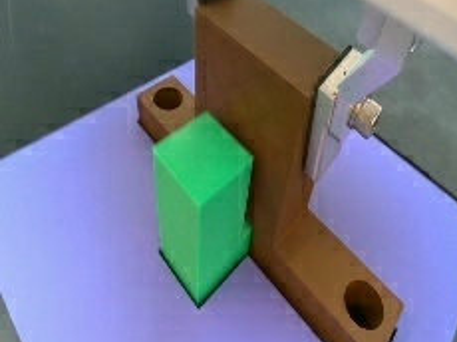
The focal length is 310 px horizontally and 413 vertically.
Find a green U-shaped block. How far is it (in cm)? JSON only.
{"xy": [201, 171], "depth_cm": 12.1}
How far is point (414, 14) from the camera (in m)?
0.067
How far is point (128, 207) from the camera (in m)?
0.173
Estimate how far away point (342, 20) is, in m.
0.347
